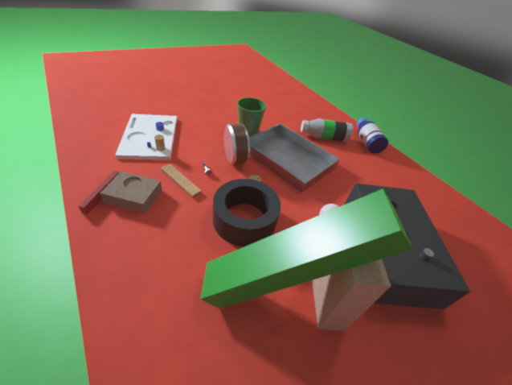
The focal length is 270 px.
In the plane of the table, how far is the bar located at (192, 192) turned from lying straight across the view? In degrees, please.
43 degrees
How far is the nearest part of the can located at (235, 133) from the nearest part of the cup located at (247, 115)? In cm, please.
5 centimeters
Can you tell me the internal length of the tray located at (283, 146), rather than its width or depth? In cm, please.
18 centimeters
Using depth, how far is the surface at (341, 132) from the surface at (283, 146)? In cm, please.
16 centimeters
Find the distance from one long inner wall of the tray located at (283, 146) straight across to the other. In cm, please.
13 centimeters
